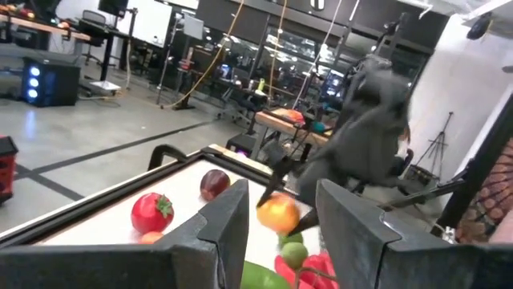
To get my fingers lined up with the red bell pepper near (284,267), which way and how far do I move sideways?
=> I'd say 32 mm to the right.
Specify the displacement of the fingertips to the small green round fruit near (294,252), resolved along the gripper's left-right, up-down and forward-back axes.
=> 54 mm to the right, 290 mm down and 286 mm forward to reach the small green round fruit near (294,252).
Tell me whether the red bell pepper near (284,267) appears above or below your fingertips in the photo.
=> The red bell pepper near (284,267) appears below the fingertips in the photo.
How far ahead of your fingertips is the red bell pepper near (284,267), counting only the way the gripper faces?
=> It's 255 mm.
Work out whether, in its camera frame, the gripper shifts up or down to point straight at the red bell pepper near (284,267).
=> Needs to go down.
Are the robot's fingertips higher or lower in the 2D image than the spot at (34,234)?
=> In the 2D image, the robot's fingertips appear higher than the spot at (34,234).
